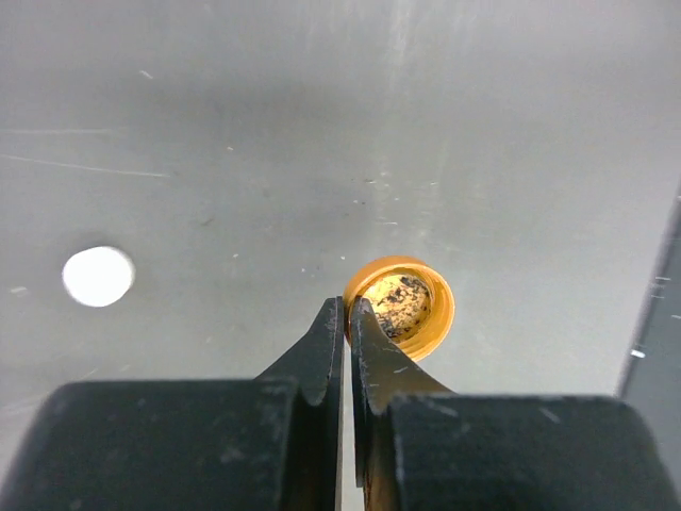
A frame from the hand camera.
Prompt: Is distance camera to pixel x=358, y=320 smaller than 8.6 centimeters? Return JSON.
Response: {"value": false}

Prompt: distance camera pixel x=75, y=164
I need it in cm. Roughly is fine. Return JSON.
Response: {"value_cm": 21}

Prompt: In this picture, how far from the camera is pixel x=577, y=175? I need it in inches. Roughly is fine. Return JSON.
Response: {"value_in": 9}

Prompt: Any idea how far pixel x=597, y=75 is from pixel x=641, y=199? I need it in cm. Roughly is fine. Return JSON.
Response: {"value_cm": 8}

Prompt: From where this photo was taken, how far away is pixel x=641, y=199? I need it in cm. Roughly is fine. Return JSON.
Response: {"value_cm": 24}

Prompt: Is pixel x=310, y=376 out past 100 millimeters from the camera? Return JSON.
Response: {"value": false}

